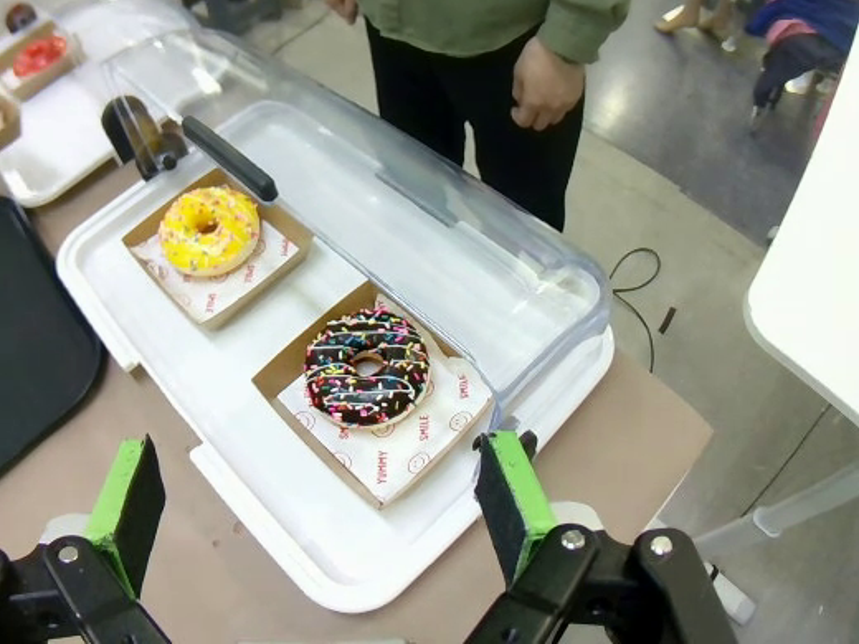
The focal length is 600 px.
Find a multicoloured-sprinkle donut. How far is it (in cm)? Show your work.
Pixel: (354, 400)
Edges: (306, 368), (428, 368)
Size in the image = 428 − 306 = 122 px
Physical size ≈ 8.8 cm
Distance from the camera = focal length × physical size ÷ size in the image = 600 × 8.8 ÷ 122 = 43.3 cm
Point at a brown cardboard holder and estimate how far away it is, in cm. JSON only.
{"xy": [270, 279], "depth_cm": 50.3}
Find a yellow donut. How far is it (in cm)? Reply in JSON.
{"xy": [212, 227], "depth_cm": 53.3}
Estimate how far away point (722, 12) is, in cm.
185.9
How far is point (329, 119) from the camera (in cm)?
39.8
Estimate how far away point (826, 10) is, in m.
1.299
